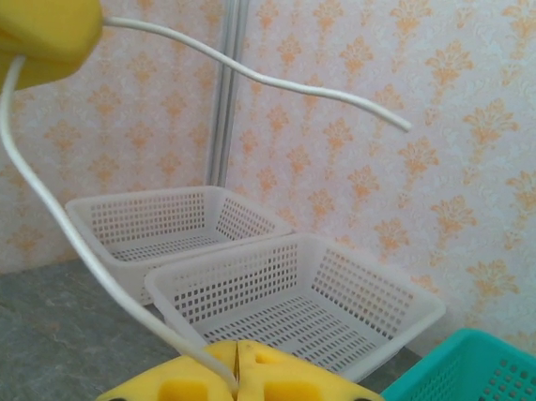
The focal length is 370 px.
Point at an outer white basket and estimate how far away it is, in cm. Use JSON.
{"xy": [298, 294], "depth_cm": 65.2}
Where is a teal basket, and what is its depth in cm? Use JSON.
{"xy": [467, 397], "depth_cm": 44.8}
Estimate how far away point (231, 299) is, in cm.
56.7
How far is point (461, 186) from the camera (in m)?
0.481
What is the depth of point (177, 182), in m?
0.816
